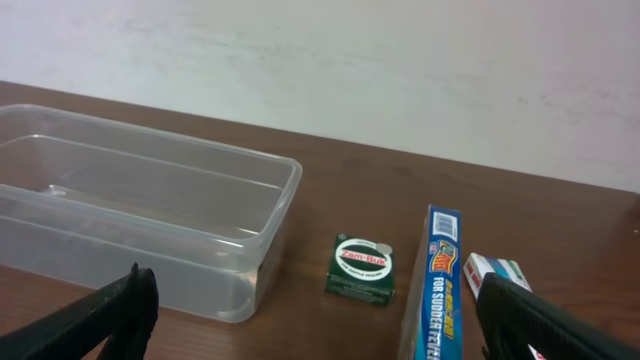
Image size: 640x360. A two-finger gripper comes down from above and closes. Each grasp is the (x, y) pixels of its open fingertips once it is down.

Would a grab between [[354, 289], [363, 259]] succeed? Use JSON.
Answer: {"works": false, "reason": "too_narrow"}

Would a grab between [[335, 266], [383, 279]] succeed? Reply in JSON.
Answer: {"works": false, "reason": "too_narrow"}

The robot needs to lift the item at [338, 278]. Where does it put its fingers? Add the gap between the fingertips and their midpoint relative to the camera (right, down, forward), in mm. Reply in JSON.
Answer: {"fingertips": [[318, 262], [400, 284]], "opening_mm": 84, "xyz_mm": [42, 95, 324]}

